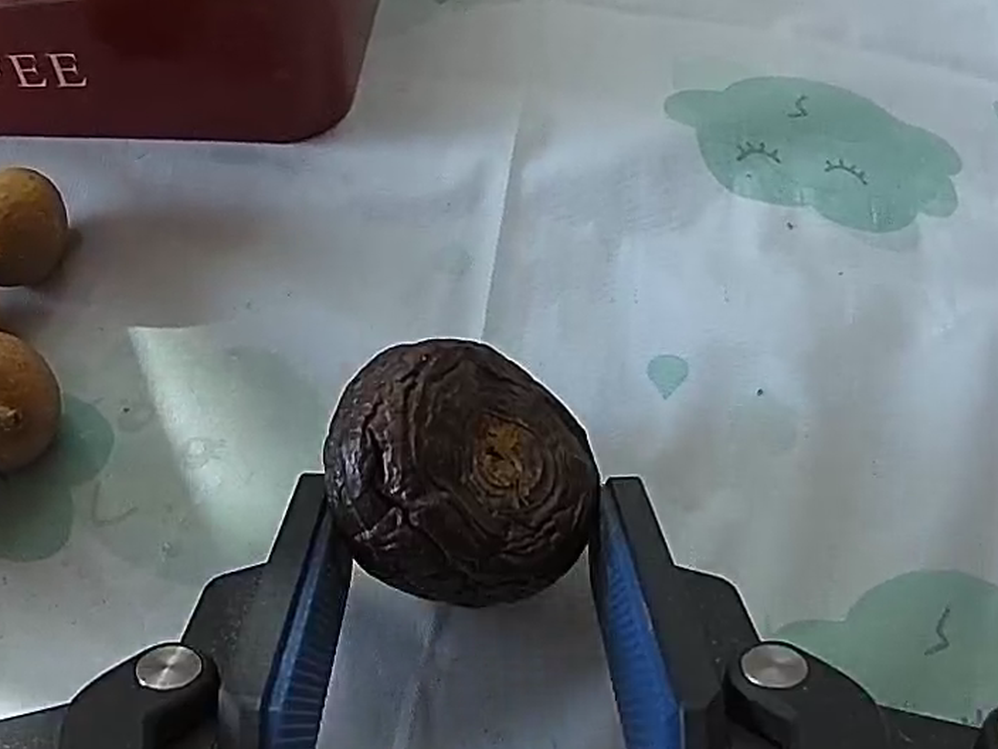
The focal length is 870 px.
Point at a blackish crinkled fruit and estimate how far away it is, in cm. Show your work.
Location: (462, 484)
Edges: (325, 446), (597, 498)
Apparent span = √((597 − 325)² + (498 − 446)²) = 277 px
Physical span ≈ 3.6 cm
Depth = focal length × physical span ÷ apparent span = 870 × 3.6 ÷ 277 = 11.3 cm
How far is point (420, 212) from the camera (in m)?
0.175
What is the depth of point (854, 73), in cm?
20.6
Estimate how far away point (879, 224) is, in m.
0.175
